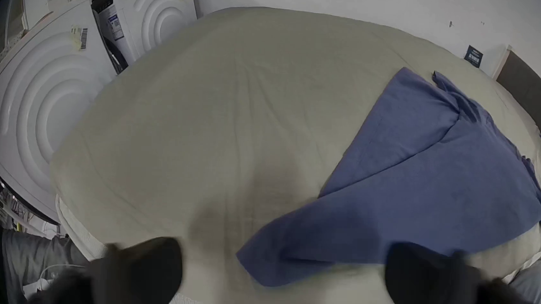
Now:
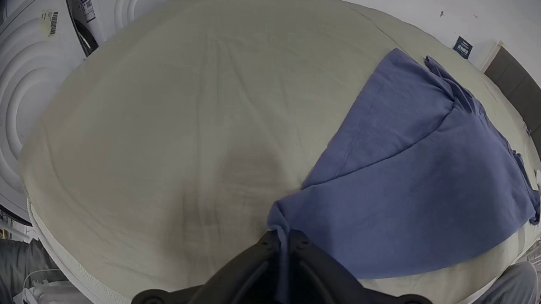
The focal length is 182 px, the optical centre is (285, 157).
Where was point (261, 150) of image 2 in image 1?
[289, 160]
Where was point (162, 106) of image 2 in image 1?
[204, 123]
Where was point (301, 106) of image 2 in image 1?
[321, 125]
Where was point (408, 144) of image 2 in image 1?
[411, 154]
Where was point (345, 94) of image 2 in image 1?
[357, 114]
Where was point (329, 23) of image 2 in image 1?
[343, 47]
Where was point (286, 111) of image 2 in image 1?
[309, 129]
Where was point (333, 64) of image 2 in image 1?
[347, 87]
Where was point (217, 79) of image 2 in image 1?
[250, 102]
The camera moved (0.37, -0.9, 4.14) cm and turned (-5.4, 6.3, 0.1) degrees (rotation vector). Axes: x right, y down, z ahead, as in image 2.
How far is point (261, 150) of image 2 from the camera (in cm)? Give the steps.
Match in image 1: (289, 160)
Lens distortion: small
With the camera's turn undone = (289, 160) rotated by (5.4, -6.3, -0.1) degrees = (269, 143)
Shift in x = 269 - 261 = 8 px, too small to triangulate
Depth ≈ 15.4 cm
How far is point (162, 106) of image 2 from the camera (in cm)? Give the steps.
Match in image 1: (204, 123)
Lens distortion: too large to triangulate
Depth ≈ 17.0 cm
